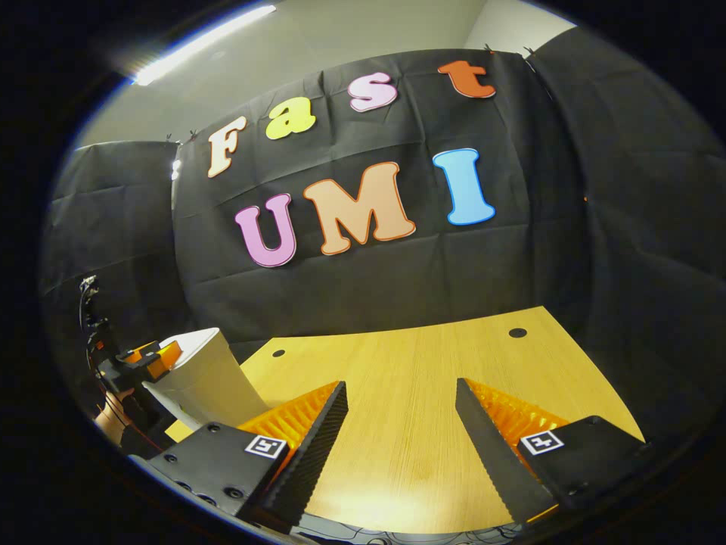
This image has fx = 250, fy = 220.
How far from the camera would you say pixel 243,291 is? Approx. 47.8 in.
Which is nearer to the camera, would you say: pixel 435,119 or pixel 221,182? Pixel 435,119.
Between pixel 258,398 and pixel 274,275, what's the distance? Approx. 27.4 in.
